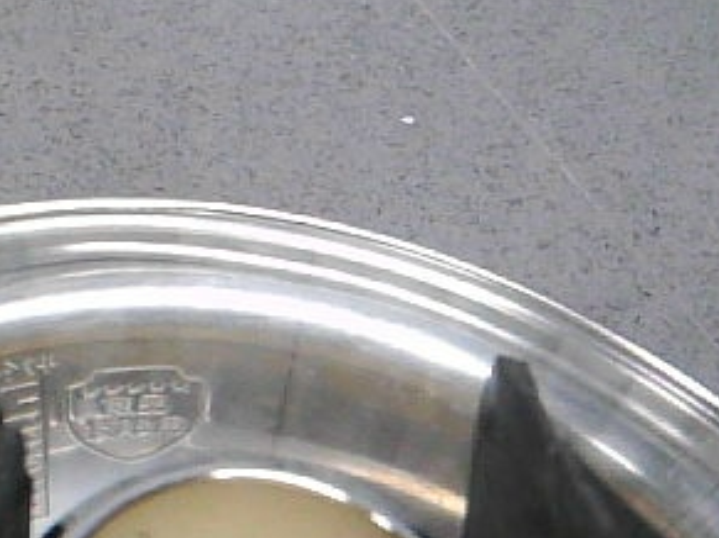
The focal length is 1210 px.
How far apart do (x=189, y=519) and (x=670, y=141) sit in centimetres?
42.1

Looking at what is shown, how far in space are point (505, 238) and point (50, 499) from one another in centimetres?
25.0

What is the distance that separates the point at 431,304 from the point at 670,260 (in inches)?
9.71

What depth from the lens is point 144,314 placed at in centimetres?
21.6

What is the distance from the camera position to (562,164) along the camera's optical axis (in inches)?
18.70

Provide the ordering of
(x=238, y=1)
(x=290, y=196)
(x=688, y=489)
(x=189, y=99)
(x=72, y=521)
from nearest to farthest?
(x=72, y=521), (x=688, y=489), (x=290, y=196), (x=189, y=99), (x=238, y=1)

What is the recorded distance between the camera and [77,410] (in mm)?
217

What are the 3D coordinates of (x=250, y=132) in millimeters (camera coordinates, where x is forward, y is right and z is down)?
(457, -41, -52)

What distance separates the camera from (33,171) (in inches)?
16.58

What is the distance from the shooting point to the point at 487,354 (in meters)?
0.214

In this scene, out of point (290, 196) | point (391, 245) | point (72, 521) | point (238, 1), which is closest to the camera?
point (72, 521)

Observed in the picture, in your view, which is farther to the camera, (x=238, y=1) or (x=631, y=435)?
(x=238, y=1)

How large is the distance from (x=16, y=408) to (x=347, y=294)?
0.062 meters

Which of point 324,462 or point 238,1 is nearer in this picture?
point 324,462

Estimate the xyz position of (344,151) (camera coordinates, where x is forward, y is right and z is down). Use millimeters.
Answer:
(458, -6, -45)

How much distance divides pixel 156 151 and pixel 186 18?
0.089m

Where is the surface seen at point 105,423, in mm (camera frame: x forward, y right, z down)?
(220, -47, 28)

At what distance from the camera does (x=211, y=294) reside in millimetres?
218

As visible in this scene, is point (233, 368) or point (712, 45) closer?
point (233, 368)

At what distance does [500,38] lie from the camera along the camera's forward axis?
530 mm

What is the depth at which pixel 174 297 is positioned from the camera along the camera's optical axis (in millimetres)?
217

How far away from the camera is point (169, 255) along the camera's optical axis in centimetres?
21.7

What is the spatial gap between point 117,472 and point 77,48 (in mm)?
289
